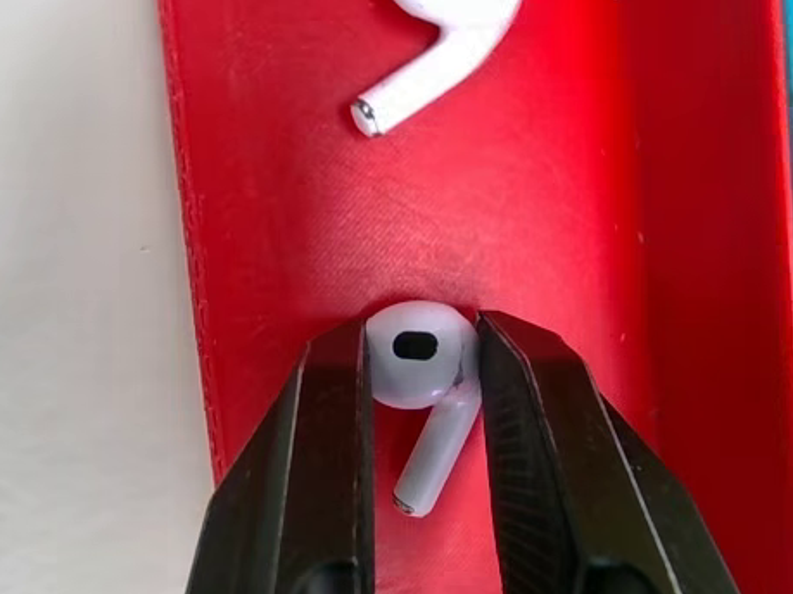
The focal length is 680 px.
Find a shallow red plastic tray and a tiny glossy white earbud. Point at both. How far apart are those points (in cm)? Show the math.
Shallow red plastic tray: pixel (664, 170), depth ≈ 11.0 cm
Tiny glossy white earbud: pixel (413, 346), depth ≈ 9.8 cm
Offset across the image ≈ 4.9 cm
Depth offset = 11.0 - 9.8 = 1.2 cm
Total distance = sqrt(offset across the image^2 + depth offset^2) = sqrt(4.9^2 + 1.2^2) = 5.0 cm
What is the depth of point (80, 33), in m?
0.105
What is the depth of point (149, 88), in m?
0.106
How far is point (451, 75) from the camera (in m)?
0.103
